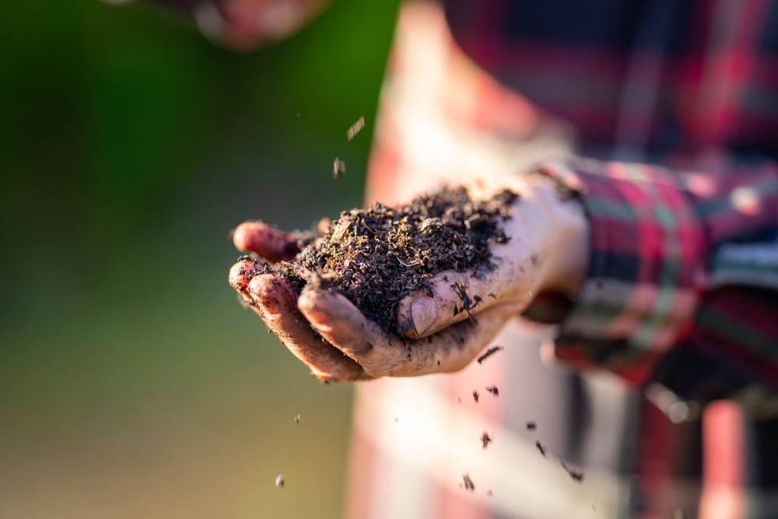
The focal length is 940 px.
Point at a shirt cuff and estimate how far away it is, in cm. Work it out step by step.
Position in the image: (632, 266)
Endpoints: (630, 381), (632, 163)
Size in the image = √((632 − 630)² + (381 − 163)²) = 218 px
True size ≈ 9.5 cm
Distance from the camera = focal length × true size ÷ size in the image = 940 × 9.5 ÷ 218 = 41.0 cm
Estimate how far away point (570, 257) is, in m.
0.41
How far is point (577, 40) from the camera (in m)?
0.49
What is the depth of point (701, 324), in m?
0.42
